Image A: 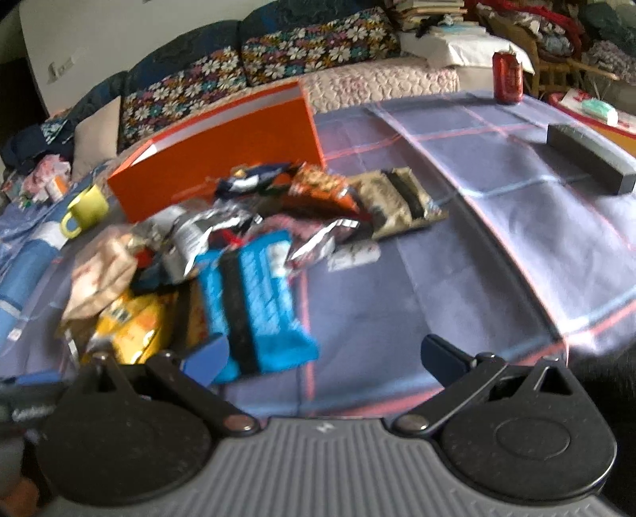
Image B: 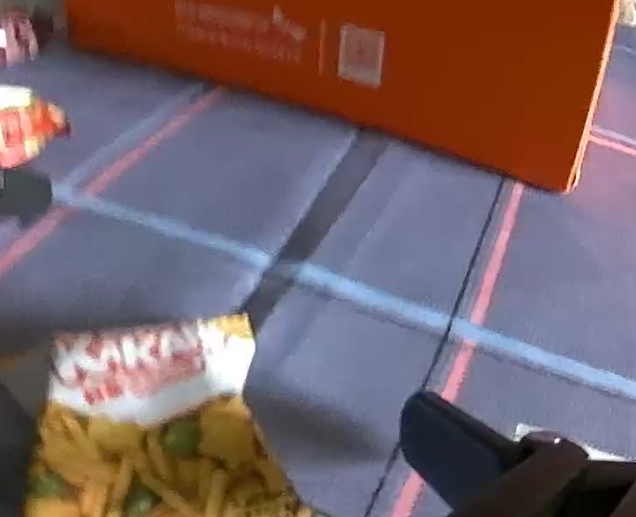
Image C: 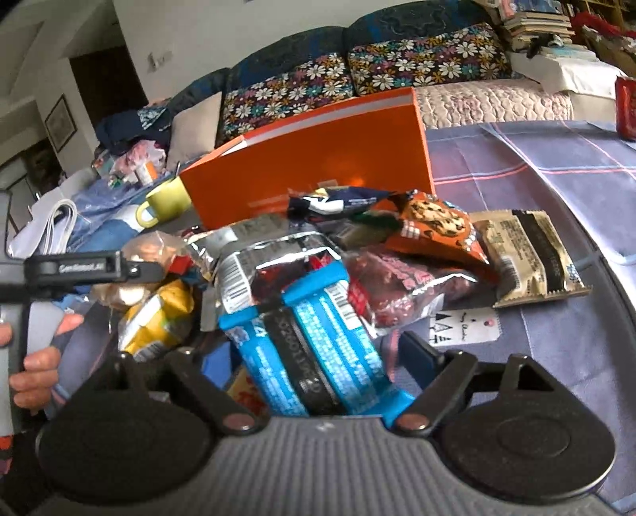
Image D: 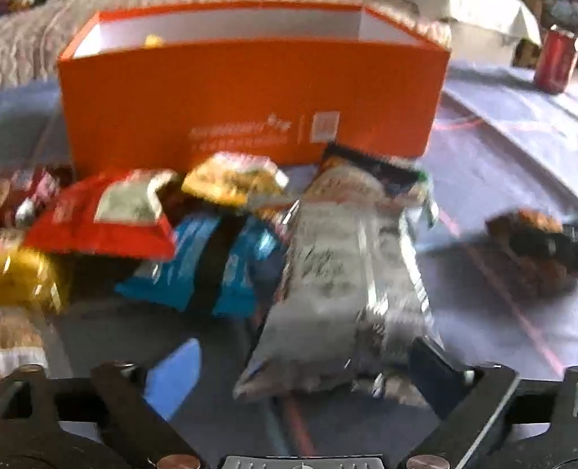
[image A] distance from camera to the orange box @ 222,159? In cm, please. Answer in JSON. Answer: {"answer_cm": 31.7}
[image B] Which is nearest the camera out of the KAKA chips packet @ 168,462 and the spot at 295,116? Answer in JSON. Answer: {"answer": "KAKA chips packet @ 168,462"}
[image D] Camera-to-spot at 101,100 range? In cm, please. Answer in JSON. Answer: {"answer_cm": 24.8}
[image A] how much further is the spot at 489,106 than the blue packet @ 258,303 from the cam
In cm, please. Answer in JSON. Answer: {"answer_cm": 27.7}
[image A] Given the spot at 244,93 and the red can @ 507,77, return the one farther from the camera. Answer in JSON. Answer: {"answer": "spot at 244,93"}
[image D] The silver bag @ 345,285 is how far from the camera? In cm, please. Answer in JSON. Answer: {"answer_cm": 16.5}
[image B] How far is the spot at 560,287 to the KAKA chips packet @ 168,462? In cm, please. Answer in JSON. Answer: {"answer_cm": 14.9}
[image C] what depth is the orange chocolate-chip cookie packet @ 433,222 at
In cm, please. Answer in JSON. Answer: {"answer_cm": 18.9}
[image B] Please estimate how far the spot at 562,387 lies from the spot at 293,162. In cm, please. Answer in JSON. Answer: {"answer_cm": 13.8}
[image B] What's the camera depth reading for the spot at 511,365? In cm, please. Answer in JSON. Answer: {"answer_cm": 18.5}
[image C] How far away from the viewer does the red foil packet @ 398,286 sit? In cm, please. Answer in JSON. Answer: {"answer_cm": 16.0}
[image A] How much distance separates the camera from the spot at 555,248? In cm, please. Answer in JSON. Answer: {"answer_cm": 19.0}
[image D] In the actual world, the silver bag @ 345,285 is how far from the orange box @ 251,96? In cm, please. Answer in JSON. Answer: {"answer_cm": 16.6}
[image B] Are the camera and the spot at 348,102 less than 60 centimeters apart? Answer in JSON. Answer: {"answer": true}
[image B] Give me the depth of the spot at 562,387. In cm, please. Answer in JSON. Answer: {"answer_cm": 17.9}
